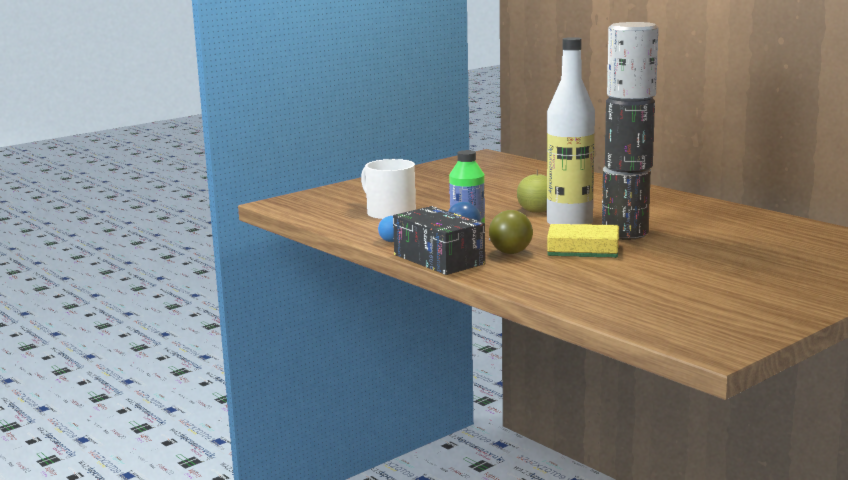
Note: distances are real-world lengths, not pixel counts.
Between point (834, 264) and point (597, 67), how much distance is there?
0.723 m

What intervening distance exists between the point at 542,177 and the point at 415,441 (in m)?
0.881

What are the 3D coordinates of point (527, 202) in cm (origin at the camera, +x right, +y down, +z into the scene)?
(17.5, -6.3, 188.9)

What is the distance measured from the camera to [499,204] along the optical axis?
6.469 feet

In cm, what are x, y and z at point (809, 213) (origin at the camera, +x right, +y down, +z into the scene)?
(65.3, -4.5, 189.6)

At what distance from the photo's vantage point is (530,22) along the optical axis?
7.518ft

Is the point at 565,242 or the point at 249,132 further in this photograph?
the point at 249,132

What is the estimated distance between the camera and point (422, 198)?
202.4 centimetres

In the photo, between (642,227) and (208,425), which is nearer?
(642,227)

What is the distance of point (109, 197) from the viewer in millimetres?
4761

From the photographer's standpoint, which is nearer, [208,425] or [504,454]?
[504,454]

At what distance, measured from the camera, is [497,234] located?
5.493 ft

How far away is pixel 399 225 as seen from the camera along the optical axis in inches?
66.38

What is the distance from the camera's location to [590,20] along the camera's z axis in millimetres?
2170

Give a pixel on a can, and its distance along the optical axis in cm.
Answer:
[626,202], 173.3 cm

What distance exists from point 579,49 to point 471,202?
0.297 meters

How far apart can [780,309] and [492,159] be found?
94.1 centimetres

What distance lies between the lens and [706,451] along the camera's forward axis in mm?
2181
